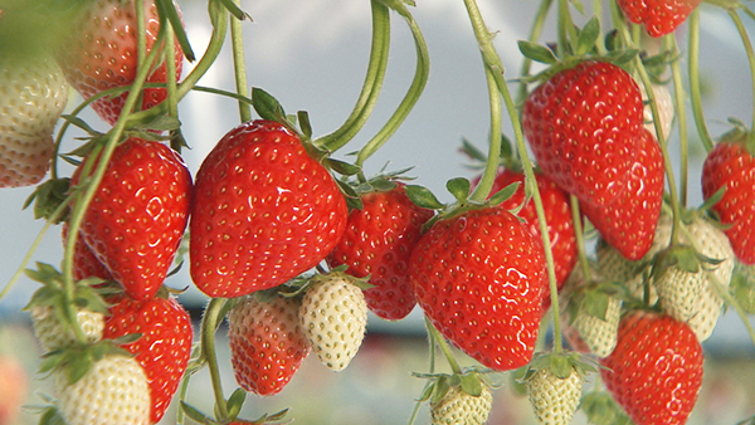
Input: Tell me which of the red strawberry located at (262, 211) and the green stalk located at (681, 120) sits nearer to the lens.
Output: red strawberry
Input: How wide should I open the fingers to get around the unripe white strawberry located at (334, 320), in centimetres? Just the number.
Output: 1.7
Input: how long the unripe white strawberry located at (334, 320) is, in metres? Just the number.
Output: 0.025
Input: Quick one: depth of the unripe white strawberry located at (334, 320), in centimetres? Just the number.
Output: 29.1
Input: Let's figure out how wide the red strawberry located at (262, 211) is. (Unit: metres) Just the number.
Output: 0.038
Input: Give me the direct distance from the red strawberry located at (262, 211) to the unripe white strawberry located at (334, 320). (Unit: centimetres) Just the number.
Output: 3.6
